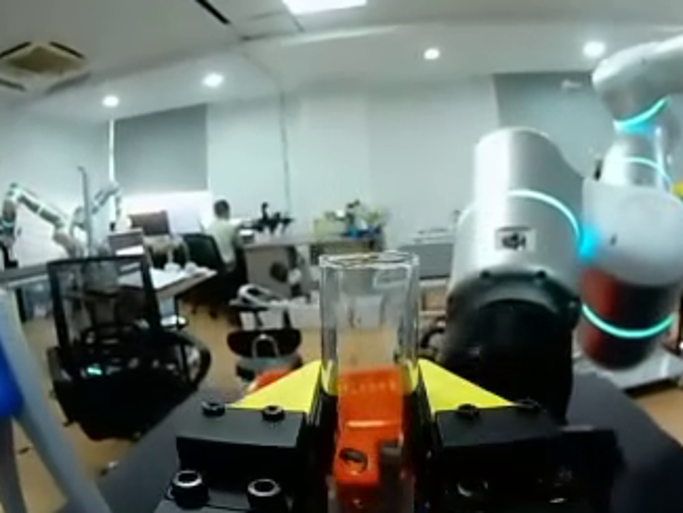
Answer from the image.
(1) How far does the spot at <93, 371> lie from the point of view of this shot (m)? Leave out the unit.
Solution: 1.50
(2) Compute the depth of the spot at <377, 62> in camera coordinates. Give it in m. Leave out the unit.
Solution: 4.35
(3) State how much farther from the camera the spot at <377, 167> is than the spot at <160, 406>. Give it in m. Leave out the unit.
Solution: 3.71
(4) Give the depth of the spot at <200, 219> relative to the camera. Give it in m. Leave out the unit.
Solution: 5.22
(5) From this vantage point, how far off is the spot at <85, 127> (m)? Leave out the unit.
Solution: 5.20
